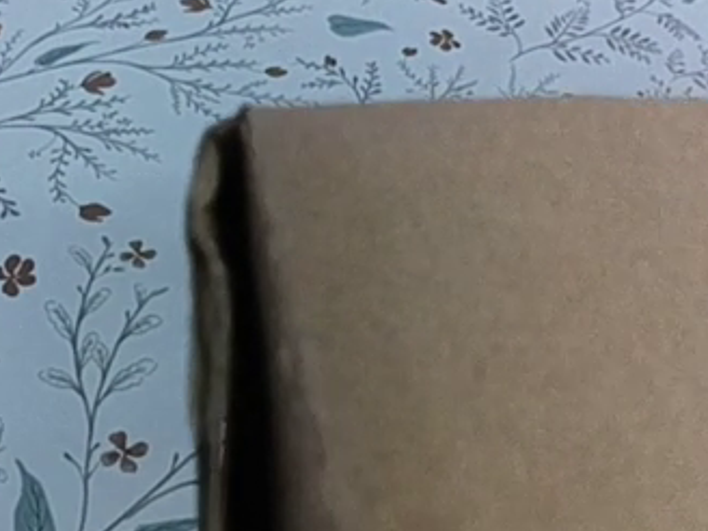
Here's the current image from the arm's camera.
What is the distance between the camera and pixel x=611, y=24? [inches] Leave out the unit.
15.8
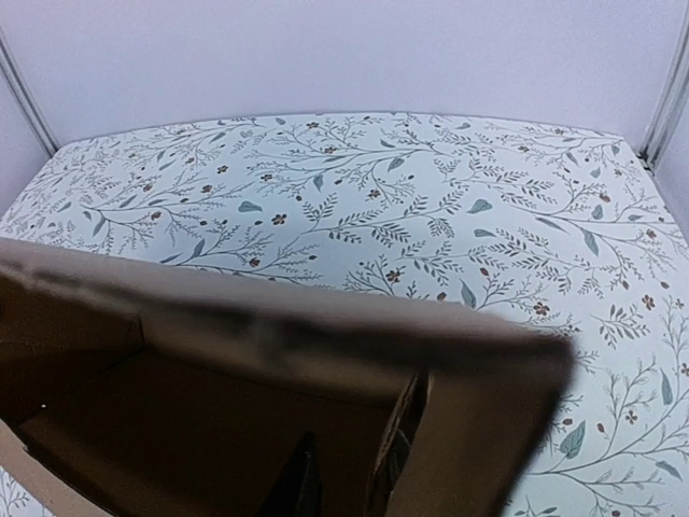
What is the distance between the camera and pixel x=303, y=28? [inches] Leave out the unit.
17.0
